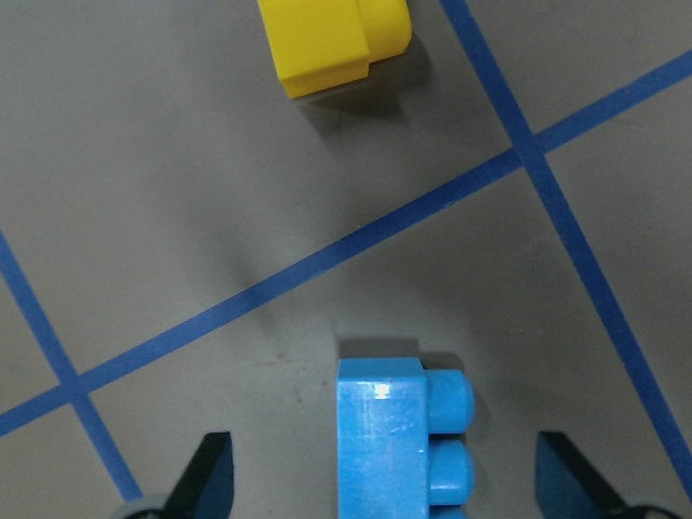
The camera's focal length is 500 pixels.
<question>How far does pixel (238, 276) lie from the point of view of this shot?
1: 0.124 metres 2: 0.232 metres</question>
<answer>2</answer>
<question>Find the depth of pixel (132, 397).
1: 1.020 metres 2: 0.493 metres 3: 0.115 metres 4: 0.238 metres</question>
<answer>4</answer>
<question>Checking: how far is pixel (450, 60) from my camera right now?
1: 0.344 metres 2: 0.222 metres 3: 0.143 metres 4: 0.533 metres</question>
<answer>2</answer>
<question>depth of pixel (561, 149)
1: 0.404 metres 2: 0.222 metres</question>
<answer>2</answer>
